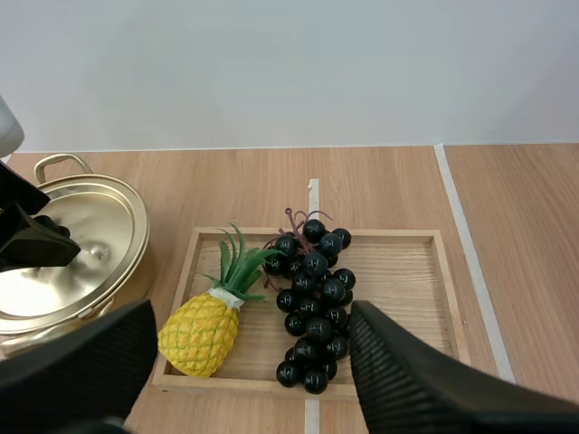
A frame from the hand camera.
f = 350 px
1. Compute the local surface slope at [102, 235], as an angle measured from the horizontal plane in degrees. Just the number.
9
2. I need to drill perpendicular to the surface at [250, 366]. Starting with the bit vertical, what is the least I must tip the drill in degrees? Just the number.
1
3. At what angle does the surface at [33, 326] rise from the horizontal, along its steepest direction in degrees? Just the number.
30
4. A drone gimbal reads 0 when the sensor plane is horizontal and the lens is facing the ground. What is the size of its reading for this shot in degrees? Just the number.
37
